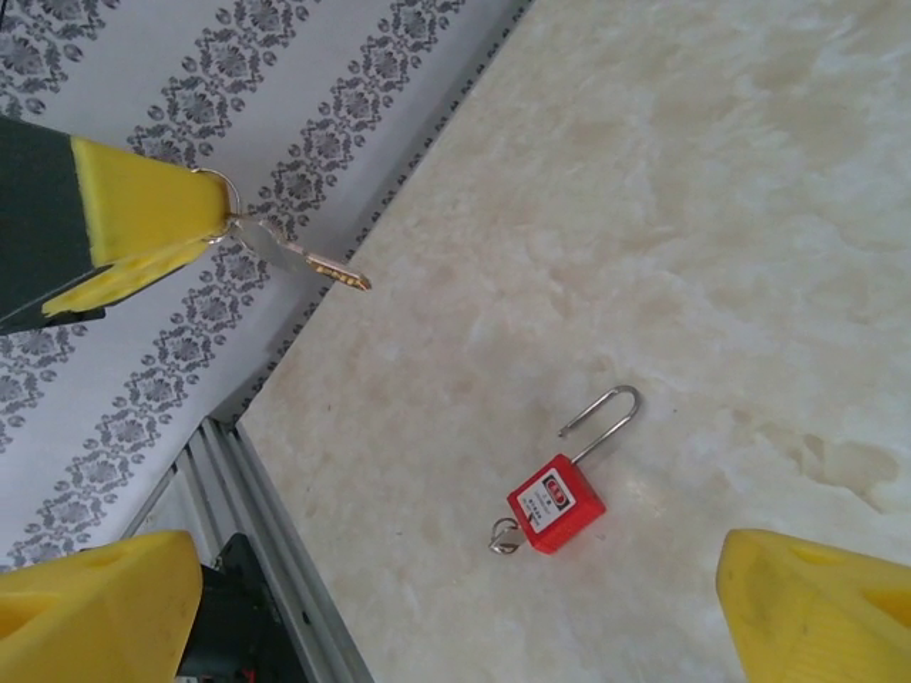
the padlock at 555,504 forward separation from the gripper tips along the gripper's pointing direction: 184 millimetres
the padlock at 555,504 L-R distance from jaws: 58 millimetres to the right
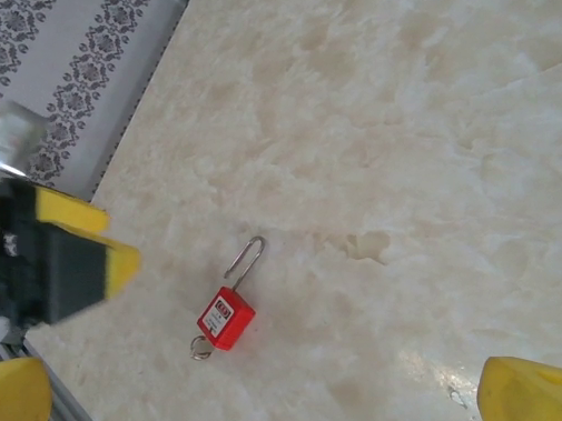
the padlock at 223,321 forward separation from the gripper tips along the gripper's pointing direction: 248 millimetres
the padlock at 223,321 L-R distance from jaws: 35 millimetres to the left
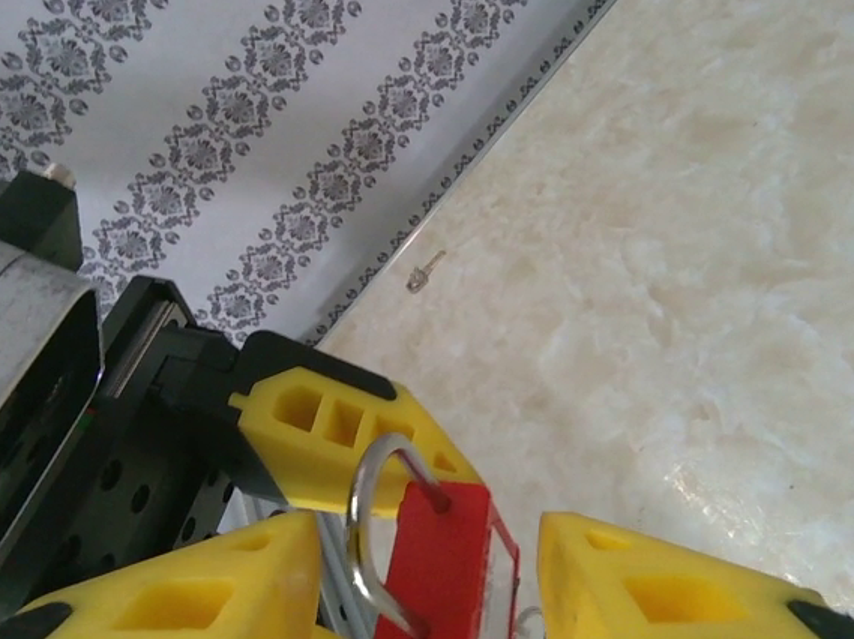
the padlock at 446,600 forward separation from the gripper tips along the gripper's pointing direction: 16 millimetres
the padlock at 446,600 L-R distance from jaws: 4 millimetres to the right
